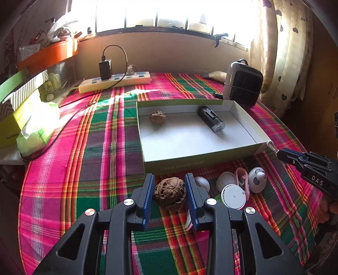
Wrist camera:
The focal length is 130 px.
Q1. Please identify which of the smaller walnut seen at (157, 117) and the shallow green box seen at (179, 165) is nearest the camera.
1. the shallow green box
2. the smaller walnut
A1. 1

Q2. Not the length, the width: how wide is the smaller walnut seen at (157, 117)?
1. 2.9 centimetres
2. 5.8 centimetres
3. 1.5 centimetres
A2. 1

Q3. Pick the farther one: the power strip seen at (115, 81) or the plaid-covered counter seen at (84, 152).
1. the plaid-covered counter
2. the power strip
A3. 2

